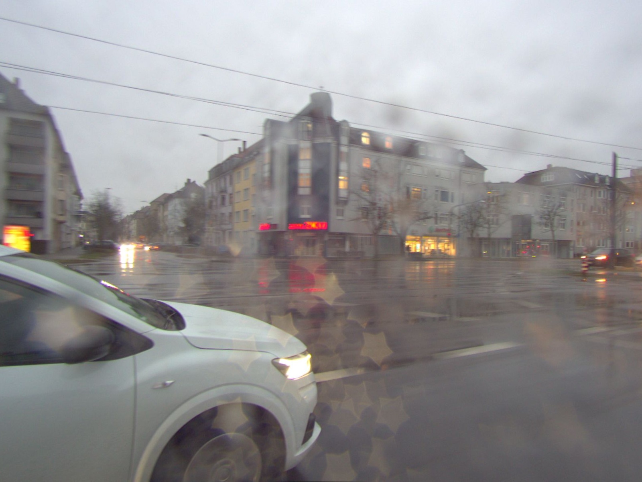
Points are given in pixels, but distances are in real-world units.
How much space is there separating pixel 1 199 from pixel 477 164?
61985mm

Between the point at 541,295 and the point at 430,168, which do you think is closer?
the point at 541,295

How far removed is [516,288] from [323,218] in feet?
83.9

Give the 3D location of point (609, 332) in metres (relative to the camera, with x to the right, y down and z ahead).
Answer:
(5.00, 1.53, 6.84)

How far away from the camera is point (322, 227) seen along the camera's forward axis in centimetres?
4706

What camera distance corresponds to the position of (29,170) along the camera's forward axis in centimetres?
4054

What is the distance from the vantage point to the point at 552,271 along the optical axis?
2454cm

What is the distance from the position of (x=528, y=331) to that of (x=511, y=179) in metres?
40.3

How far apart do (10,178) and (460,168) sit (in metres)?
57.9

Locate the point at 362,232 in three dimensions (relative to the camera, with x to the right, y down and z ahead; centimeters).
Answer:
(560, -108, 5279)

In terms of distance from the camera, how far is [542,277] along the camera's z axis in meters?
24.8

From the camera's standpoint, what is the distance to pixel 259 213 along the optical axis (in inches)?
2083

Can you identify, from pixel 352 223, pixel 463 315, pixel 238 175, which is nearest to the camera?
pixel 463 315

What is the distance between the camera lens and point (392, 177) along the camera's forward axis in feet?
180

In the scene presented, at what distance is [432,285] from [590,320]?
6.10 m

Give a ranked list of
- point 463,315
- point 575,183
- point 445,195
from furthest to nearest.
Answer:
point 575,183 → point 445,195 → point 463,315

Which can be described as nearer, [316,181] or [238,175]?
[316,181]

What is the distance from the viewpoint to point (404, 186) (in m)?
56.2

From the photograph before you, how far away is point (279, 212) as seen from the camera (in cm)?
4753

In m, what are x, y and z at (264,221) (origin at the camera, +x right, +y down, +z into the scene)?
(-7.38, -2.48, 51.47)

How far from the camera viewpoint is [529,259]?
994 inches

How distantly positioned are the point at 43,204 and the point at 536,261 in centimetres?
4559
